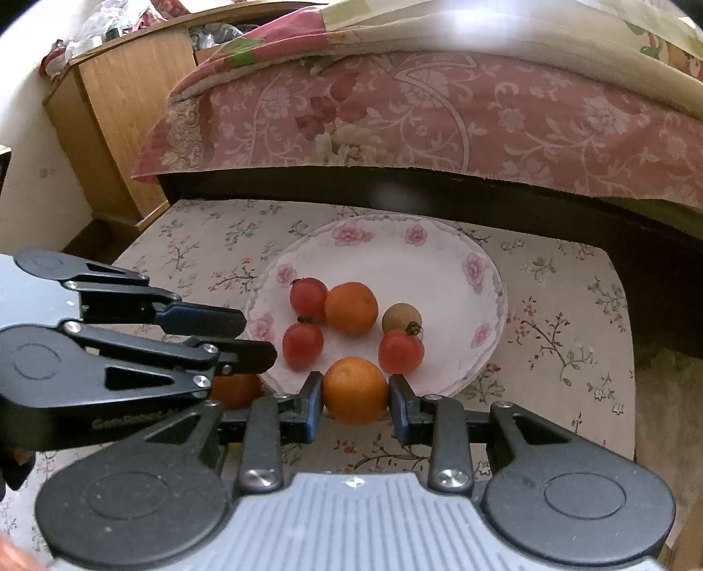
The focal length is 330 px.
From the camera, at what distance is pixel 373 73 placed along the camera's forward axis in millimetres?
253

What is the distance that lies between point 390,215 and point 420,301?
0.279 ft

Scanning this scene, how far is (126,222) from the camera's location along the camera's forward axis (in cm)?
77.7

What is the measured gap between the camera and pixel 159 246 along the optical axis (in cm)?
37.5

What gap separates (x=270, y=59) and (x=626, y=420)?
0.451 meters

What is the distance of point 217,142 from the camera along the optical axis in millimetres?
370

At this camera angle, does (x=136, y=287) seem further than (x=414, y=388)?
No

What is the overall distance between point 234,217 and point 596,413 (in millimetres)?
423

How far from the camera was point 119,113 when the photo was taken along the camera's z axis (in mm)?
557

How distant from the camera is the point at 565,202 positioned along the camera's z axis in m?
0.240

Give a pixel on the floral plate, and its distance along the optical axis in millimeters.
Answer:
(440,272), 254 millimeters

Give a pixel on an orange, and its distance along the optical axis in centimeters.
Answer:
[356, 389], 13.1 centimeters

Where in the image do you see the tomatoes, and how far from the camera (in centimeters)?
(401, 352), 19.1 centimeters

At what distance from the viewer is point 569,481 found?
0.044m

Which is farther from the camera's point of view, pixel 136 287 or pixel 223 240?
pixel 223 240

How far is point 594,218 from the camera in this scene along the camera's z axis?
0.234 meters

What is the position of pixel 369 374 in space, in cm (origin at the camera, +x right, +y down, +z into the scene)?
(0.6, 2.9, 13.5)

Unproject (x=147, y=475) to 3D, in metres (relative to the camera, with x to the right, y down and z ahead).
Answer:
(-0.040, 0.033, 0.047)

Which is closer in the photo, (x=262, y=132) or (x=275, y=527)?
(x=275, y=527)

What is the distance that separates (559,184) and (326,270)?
0.218 meters
